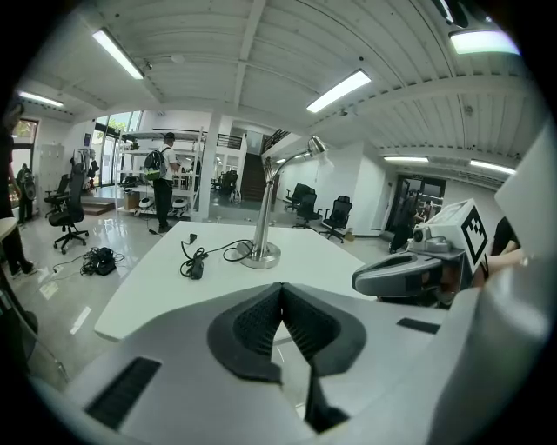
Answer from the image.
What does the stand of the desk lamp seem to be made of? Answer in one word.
Metal
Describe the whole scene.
A gripper with dark fingers points toward a white table that holds a silver desk lamp and a black cord. Another gripper-like device with a black-and-white square marker is on the right. Behind them is a bright, open room with black office chairs, shelves, a staircase and a person wearing a backpack.
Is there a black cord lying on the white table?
Yes, a black cord is lying on the white table.
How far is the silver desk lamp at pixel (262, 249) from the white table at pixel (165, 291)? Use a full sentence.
The straight-line distance between the silver desk lamp at pixel (262, 249) and the white table at pixel (165, 291) is 28.4 centimetres.
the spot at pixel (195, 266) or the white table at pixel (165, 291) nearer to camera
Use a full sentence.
Of the spot at pixel (195, 266) and the white table at pixel (165, 291), the one in front from the camera's view is the white table.
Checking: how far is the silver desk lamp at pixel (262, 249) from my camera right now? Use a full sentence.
The silver desk lamp at pixel (262, 249) sits 41.3 centimetres from the camera.
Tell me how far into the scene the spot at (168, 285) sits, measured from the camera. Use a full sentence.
The distance between the lens and the spot at (168, 285) is 22.3 centimetres.
